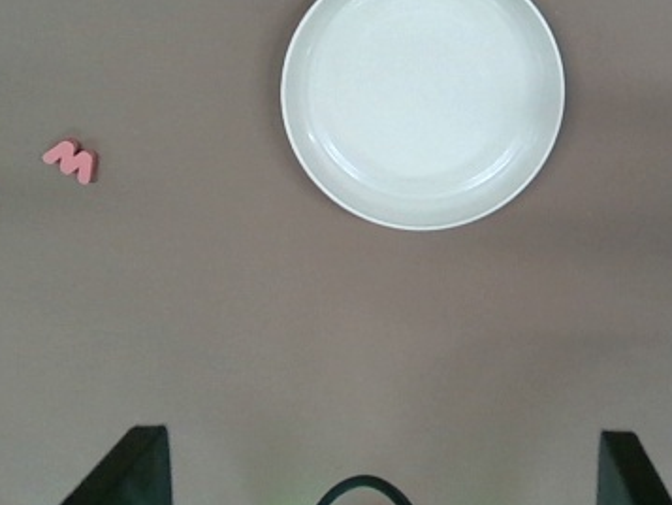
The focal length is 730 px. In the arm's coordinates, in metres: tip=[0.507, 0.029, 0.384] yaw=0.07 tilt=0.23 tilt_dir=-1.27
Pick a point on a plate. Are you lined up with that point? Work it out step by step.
Plate: at (424, 74)
Where the gripper would land: (390, 87)
Error right in the image ≈ 0.025 m
Error up in the image ≈ 0.009 m
Image right, in the arm's axes = (cos(yaw), sin(yaw)) = (cos(0.07), sin(0.07)) = (0.998, 0.070)
Image up, in the arm's axes = (-sin(yaw), cos(yaw)) = (-0.070, 0.998)
Move = error right · image right + error up · image up = 0.025 · (0.998, 0.070) + 0.009 · (-0.070, 0.998) = (0.024, 0.011) m
Goal = tip + move = (0.507, 0.029) + (0.024, 0.011) = (0.531, 0.040) m
Length of the move = √(0.024² + 0.011²) = 0.026 m
Lined up (within 0.02 m)? 0.026 ≥ 0.02, so no
